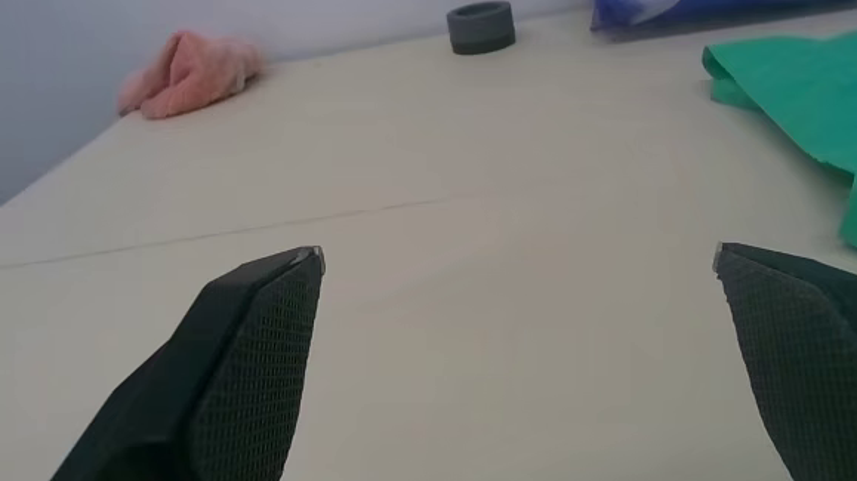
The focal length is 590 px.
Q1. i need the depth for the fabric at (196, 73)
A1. Somewhere near 21.6 in.

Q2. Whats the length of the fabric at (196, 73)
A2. It comes to about 5.7 in.

